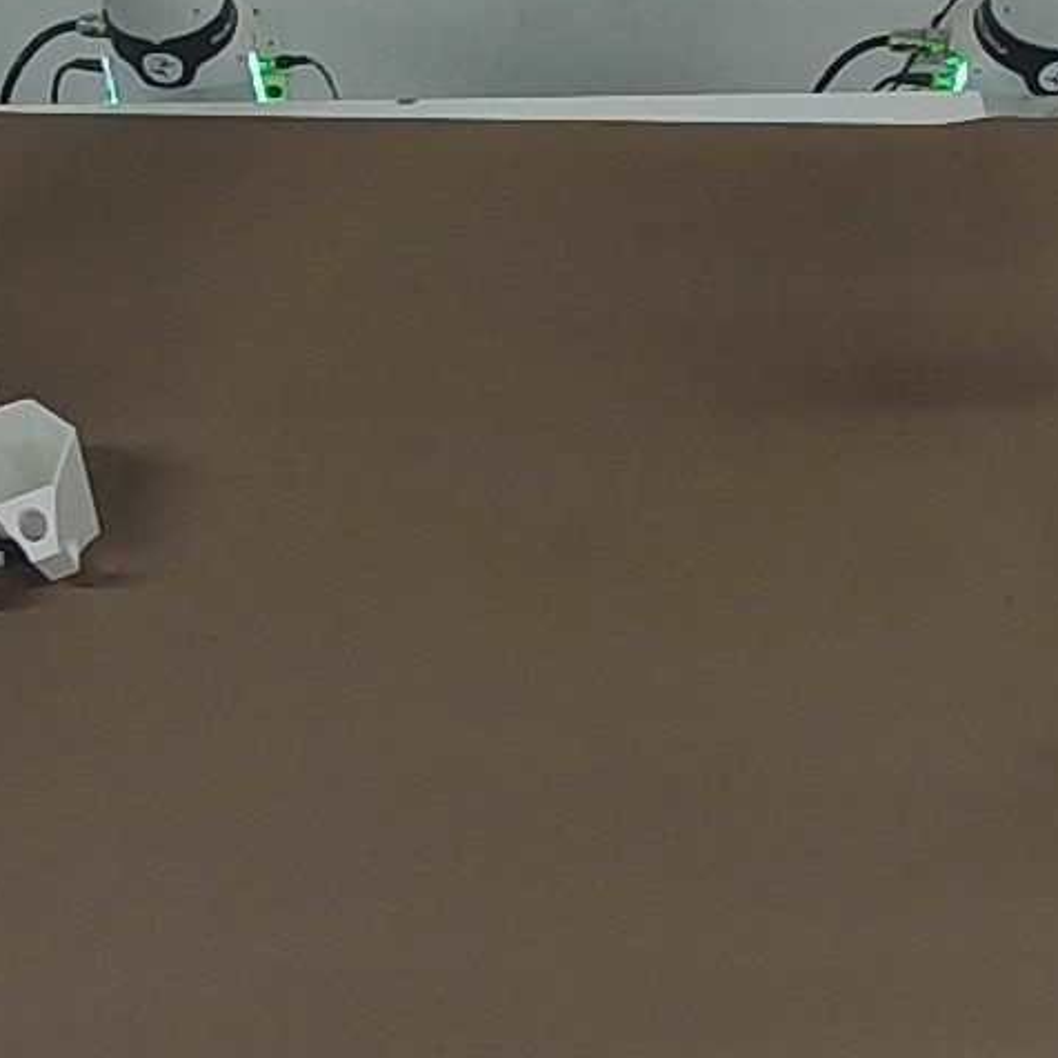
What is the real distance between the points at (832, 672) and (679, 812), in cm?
14.6
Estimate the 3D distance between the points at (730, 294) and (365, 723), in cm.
45.8
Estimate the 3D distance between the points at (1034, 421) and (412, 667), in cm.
51.0
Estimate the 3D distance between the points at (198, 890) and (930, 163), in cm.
83.9
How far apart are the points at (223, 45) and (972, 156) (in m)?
0.707
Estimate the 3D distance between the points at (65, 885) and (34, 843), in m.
0.037
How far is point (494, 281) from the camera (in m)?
1.135
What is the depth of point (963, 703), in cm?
92.5
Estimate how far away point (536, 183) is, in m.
1.202
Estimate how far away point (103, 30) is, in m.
1.280
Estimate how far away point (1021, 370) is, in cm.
108.7
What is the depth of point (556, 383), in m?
1.074
